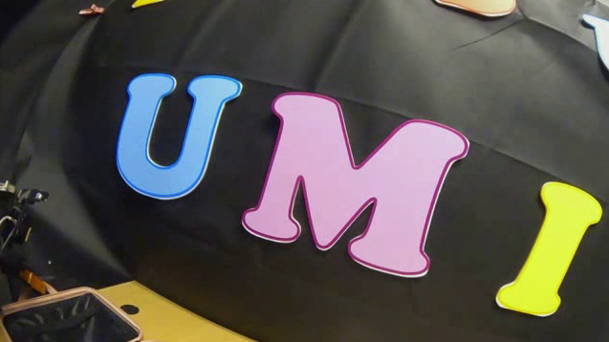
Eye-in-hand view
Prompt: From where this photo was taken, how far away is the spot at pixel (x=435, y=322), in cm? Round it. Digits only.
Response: 49

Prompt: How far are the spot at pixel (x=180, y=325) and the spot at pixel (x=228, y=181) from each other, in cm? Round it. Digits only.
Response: 45

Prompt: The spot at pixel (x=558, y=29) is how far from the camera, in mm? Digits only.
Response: 484

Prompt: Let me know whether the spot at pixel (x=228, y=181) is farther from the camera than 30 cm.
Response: Yes

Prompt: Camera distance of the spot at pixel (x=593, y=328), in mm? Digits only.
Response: 357

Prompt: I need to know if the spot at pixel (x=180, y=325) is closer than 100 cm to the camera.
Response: Yes

